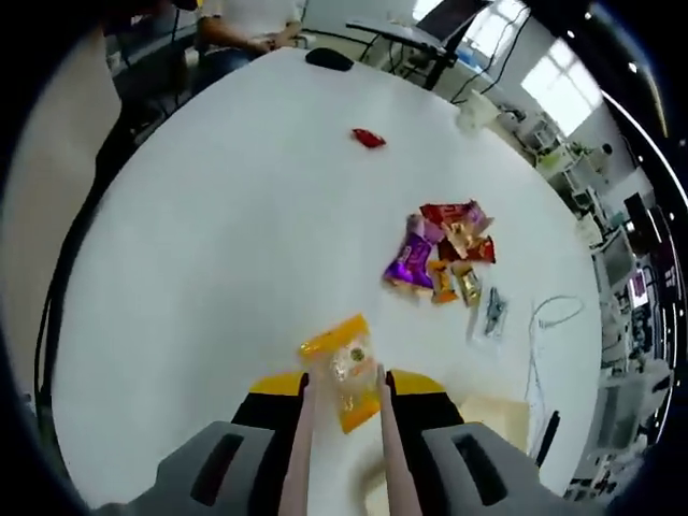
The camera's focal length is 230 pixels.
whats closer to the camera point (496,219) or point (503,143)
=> It looks like point (496,219) is nearer.
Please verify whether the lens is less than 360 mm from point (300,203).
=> Yes.
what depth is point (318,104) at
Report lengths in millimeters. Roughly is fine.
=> Around 258 mm.
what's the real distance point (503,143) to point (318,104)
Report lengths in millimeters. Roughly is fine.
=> Estimated: 489 mm.
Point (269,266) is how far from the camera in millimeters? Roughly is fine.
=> Around 167 mm.
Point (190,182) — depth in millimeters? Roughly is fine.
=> The depth is 170 mm.
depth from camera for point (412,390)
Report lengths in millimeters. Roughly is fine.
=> Close to 83 mm.
